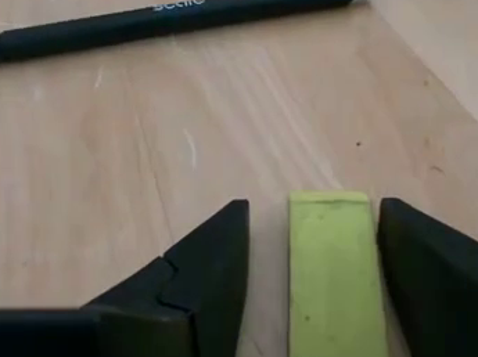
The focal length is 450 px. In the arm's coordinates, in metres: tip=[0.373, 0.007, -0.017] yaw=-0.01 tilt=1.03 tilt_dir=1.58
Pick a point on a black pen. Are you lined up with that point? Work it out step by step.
Black pen: at (189, 15)
Going straight down, the gripper lands at: (312, 218)
Error right in the image ≈ -0.037 m
Error up in the image ≈ 0.070 m
Image right, in the arm's axes = (cos(yaw), sin(yaw)) = (cos(-0.01), sin(-0.01)) = (1.000, -0.010)
Image up, in the arm's axes = (-sin(yaw), cos(yaw)) = (0.010, 1.000)
Move = error right · image right + error up · image up = -0.037 · (1.000, -0.010) + 0.070 · (0.010, 1.000) = (-0.036, 0.070) m
Target = tip + move = (0.373, 0.007) + (-0.036, 0.070) = (0.337, 0.077) m
Distance to move = √((-0.036)² + 0.070²) = 0.079 m
Lined up (within 0.02 m)? 0.079 ≥ 0.02, so no
